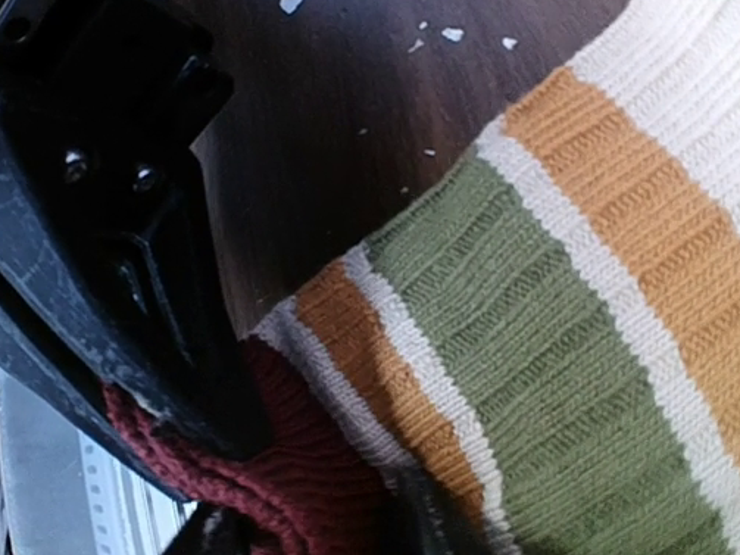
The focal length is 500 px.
If you stuck a marker halfway between the white scrap at <290, 2> and the striped sock at <555, 334>, which side of the marker would the striped sock at <555, 334> be on, left or right?
right
Which side of the frame should the arm head for if it wants to avoid the striped sock at <555, 334>: right or left?
left
Suppose a depth-based mist overlay is applied to the picture. Which of the white scrap at <290, 2> or the striped sock at <555, 334> would be hidden less by the mist?
the striped sock
If the photo were a map with north at the top, would the white scrap at <290, 2> be north of the striped sock at <555, 334>?
yes
